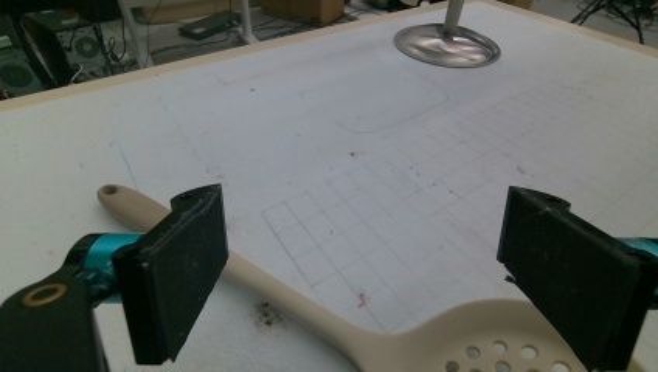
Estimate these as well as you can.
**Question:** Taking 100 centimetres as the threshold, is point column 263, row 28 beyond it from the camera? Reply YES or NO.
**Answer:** YES

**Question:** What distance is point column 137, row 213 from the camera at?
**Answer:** 22.6 centimetres

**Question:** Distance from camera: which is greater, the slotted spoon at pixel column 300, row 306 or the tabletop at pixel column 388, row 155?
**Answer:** the tabletop

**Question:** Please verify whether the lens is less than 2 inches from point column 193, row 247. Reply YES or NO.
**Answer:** NO

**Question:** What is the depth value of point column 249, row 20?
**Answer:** 187.2 centimetres

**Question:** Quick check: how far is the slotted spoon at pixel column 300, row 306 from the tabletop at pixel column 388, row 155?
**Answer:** 16.4 centimetres

